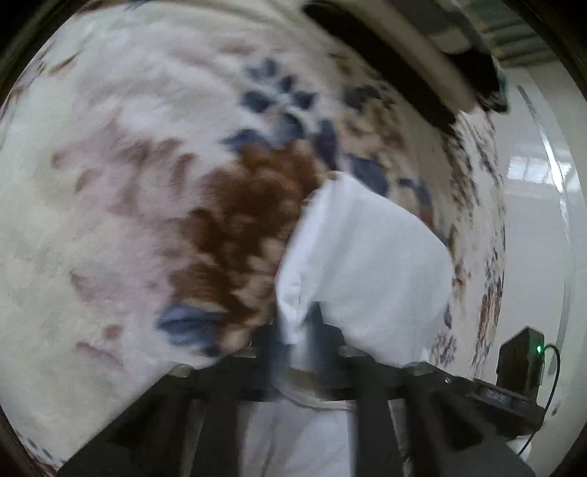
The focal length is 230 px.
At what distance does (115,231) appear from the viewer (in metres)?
0.09

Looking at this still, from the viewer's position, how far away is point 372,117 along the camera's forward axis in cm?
22.0

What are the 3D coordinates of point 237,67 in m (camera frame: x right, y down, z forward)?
(-0.050, -0.152, 0.139)

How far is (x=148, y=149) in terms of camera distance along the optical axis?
104mm

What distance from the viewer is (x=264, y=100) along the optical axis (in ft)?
0.49

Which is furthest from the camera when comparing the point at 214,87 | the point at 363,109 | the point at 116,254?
the point at 363,109

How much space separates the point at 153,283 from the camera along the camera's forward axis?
0.10 m

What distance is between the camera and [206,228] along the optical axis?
4.85 inches

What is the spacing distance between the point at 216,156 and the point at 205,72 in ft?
0.27

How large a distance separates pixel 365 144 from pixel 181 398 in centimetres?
24.5

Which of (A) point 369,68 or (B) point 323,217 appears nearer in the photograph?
(B) point 323,217

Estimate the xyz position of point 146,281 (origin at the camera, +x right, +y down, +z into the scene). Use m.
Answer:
(-0.082, 0.018, 0.101)

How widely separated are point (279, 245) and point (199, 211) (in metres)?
0.06

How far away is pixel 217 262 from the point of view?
4.93 inches

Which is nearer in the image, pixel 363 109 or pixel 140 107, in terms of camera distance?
pixel 140 107

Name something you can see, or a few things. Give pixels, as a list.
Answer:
- white garment [367,268]

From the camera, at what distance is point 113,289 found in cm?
8.9

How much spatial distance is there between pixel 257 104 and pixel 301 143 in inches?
1.89
